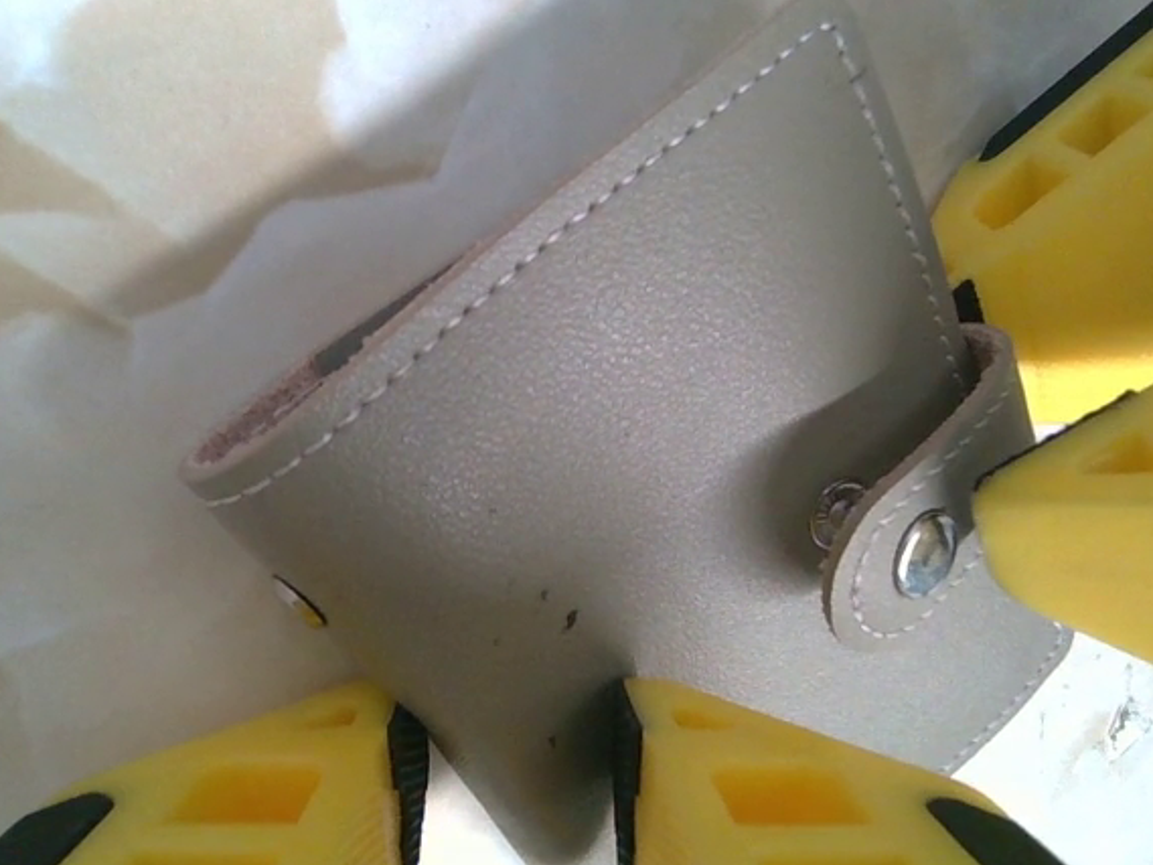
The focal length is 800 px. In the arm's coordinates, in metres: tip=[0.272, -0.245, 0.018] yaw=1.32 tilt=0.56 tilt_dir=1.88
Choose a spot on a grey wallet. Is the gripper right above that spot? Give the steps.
Grey wallet: at (540, 487)
Where the gripper would land: (518, 714)
Gap right in the picture ≈ -0.004 m
Gap up in the picture ≈ 0.030 m
Picture right, in the arm's axes = (cos(yaw), sin(yaw)) = (cos(1.32), sin(1.32)) = (0.248, 0.969)
Picture up, in the arm's axes = (-sin(yaw), cos(yaw)) = (-0.969, 0.248)
Move = gap right × picture right + gap up × picture up = -0.004 × (0.248, 0.969) + 0.030 × (-0.969, 0.248) = (-0.030, 0.004) m
Target = tip + move = (0.272, -0.245) + (-0.030, 0.004) = (0.242, -0.241) m
Distance to move = √((-0.030)² + 0.004²) = 0.030 m
Lined up (within 0.02 m)? 0.030 ≥ 0.02, so no
